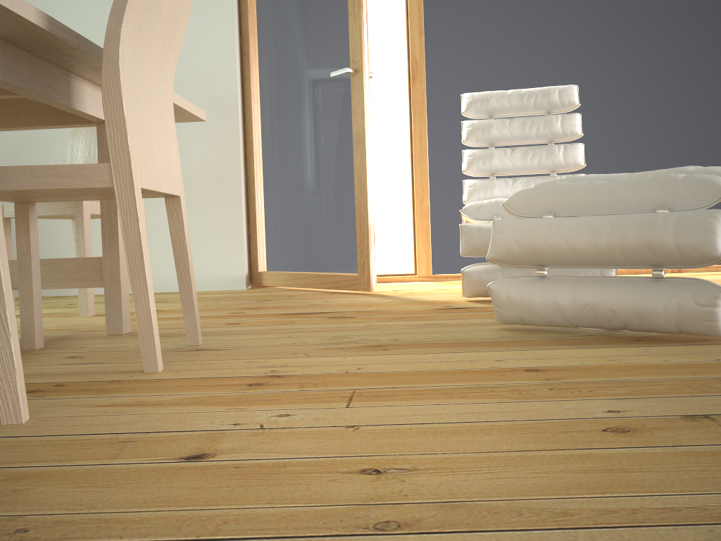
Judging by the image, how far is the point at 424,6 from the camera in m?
3.44

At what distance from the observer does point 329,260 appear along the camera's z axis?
3010 mm

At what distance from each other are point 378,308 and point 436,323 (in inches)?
17.6

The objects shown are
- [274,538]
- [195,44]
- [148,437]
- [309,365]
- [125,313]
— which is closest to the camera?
[274,538]

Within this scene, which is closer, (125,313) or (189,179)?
(125,313)

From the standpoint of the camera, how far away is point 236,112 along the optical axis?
131 inches

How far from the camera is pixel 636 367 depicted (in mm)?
1192

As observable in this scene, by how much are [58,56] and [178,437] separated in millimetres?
1058

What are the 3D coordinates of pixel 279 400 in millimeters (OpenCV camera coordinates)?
(-135, 248, 1042)

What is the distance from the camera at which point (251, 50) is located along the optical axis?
11.1 ft

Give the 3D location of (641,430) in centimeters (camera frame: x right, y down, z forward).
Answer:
(37, 24, 82)

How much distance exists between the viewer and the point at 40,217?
250 centimetres

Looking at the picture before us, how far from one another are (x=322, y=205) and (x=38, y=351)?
64.3 inches

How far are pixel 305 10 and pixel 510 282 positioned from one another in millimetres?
1985

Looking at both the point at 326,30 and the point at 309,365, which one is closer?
the point at 309,365

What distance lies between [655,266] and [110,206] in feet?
4.90

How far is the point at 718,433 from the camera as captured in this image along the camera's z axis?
802mm

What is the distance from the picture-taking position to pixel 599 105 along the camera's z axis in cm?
344

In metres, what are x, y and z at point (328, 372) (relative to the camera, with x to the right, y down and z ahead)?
(-0.06, 0.24, 1.24)

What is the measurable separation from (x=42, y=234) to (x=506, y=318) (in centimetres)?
271

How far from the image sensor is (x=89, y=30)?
333 cm

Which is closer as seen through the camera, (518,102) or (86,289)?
(86,289)

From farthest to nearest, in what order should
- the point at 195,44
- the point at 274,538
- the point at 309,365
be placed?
the point at 195,44, the point at 309,365, the point at 274,538
